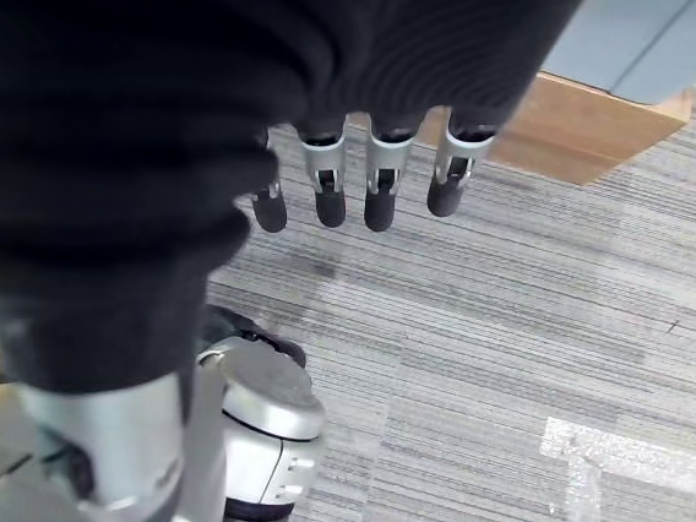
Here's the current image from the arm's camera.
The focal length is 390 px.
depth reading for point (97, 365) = 7 cm
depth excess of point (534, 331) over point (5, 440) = 41 cm
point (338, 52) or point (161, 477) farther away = point (161, 477)
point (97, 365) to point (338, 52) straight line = 7 cm
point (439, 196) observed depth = 17 cm
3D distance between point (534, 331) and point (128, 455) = 58 cm
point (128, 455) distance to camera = 8 cm
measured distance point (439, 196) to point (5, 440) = 22 cm
